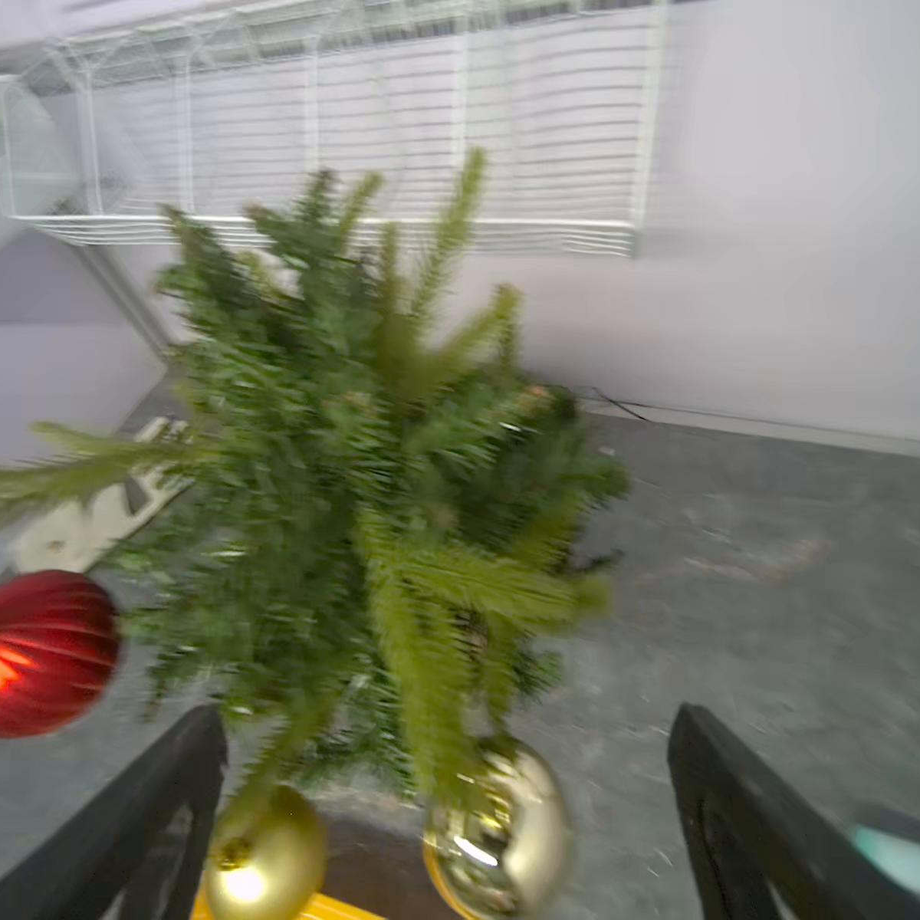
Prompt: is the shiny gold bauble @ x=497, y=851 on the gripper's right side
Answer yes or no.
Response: Yes

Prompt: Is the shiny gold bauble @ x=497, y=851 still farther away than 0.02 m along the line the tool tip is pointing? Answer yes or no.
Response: Yes

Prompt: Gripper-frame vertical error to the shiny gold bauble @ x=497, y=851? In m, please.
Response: Down by 0.117 m

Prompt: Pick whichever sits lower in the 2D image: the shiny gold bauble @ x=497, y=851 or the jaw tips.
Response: The shiny gold bauble @ x=497, y=851

